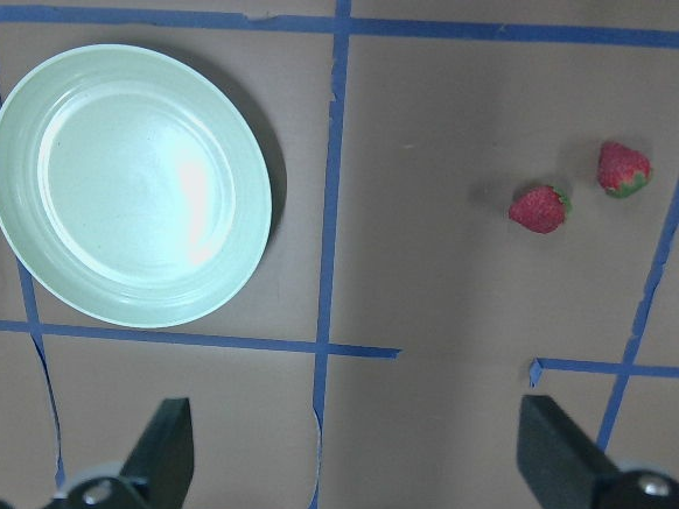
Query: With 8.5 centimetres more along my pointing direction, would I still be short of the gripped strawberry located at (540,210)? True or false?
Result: True
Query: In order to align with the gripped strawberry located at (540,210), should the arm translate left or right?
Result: right
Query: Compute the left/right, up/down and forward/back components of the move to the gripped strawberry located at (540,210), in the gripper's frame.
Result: Right by 13.0 centimetres / up by 4.1 centimetres / forward by 20.9 centimetres
